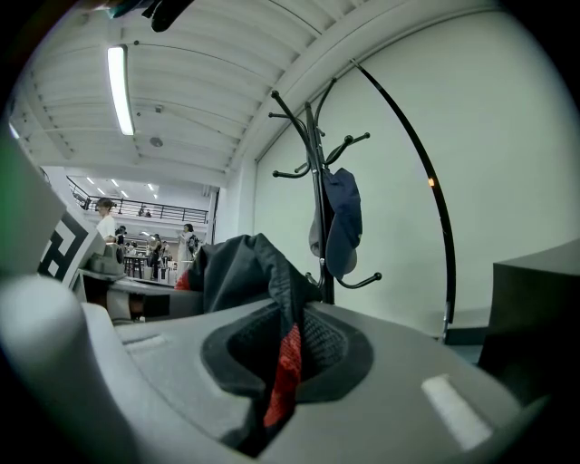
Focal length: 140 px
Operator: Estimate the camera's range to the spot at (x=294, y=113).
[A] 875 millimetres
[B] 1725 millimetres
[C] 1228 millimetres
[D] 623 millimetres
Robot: C
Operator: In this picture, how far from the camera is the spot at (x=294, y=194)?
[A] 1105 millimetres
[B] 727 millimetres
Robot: A
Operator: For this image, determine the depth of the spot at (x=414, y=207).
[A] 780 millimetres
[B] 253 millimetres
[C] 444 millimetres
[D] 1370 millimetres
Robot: C
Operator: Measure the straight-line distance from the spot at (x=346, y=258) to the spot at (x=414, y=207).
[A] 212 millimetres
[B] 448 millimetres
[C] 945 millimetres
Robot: B
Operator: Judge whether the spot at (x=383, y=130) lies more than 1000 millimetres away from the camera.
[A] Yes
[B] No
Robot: B
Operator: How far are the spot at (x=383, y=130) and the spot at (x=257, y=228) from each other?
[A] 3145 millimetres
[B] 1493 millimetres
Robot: B
